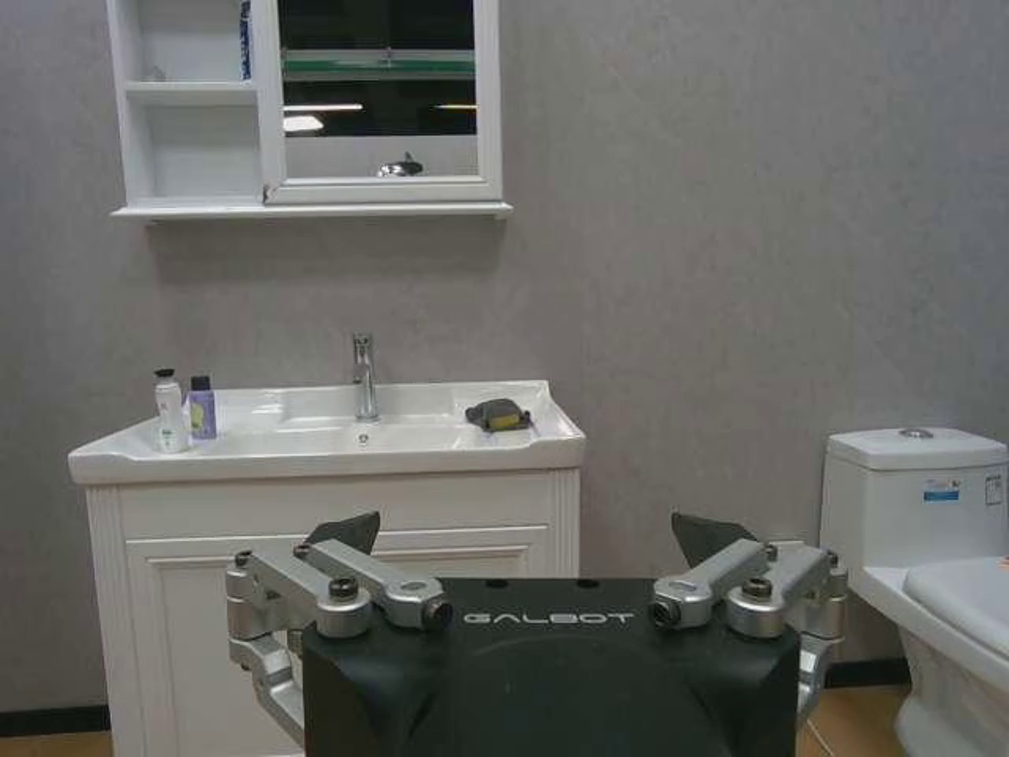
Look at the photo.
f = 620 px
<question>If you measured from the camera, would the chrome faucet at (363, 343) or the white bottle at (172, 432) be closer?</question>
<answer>Going with the white bottle.</answer>
